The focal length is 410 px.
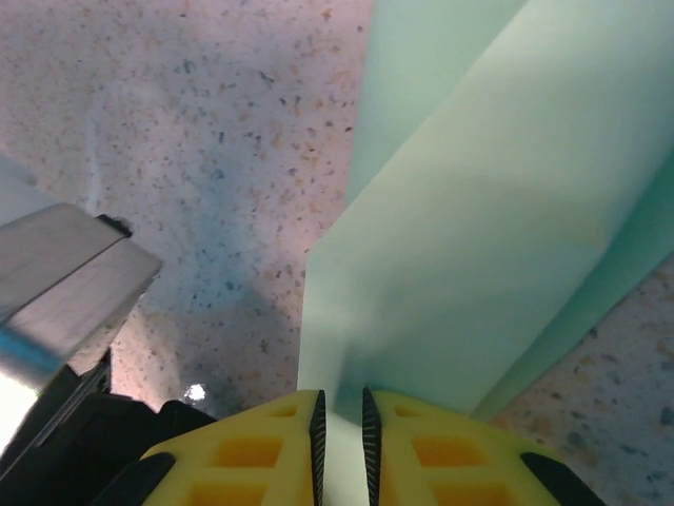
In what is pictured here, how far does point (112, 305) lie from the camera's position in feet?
0.229

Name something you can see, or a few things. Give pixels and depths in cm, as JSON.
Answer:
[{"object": "grey block", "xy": [63, 285], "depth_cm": 6.6}]

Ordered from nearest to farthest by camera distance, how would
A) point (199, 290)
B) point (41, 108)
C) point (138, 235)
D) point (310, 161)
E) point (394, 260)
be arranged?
point (394, 260)
point (310, 161)
point (199, 290)
point (138, 235)
point (41, 108)

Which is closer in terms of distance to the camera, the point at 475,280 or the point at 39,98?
the point at 475,280

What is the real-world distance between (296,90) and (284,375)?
0.083 m

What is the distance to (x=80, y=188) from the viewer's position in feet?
0.684

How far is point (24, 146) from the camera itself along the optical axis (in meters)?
0.254

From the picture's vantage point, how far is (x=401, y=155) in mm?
79

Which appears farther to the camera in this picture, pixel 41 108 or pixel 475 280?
pixel 41 108

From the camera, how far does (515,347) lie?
0.245 ft

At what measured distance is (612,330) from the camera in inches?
2.80

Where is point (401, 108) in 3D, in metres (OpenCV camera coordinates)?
(0.013, -0.031, 0.085)

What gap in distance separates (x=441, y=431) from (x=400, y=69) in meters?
0.070

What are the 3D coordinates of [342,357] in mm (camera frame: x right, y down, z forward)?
(1, 23, 95)

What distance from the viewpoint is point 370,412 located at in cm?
8.2

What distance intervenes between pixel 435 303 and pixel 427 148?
29mm

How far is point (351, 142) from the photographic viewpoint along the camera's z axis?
10.0cm

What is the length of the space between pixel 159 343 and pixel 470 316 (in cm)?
14.7
